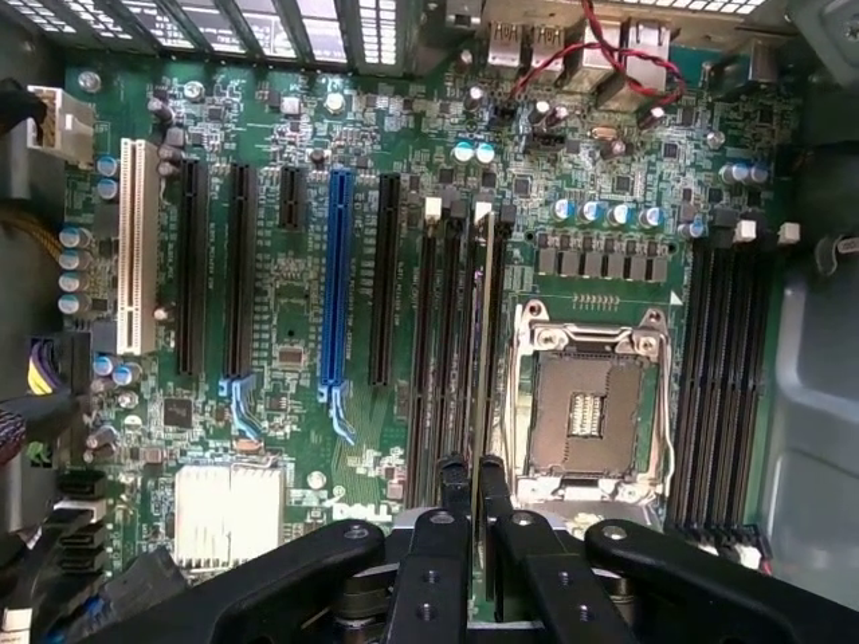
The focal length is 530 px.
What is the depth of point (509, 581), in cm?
9.9
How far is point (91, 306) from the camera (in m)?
0.224
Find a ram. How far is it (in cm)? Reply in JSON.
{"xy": [478, 324], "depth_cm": 23.2}
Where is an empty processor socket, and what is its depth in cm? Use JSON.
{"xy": [584, 416], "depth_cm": 24.3}
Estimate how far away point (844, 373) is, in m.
0.215
